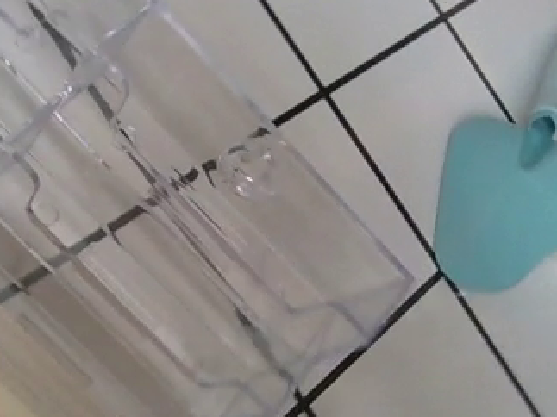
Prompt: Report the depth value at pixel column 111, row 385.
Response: 23.1 cm

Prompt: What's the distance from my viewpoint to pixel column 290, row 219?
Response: 29.1 cm

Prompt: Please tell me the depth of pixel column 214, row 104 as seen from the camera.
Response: 28.9 cm

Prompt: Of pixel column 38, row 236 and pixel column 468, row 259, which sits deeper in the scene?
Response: pixel column 468, row 259

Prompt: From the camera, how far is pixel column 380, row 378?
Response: 29.1 cm

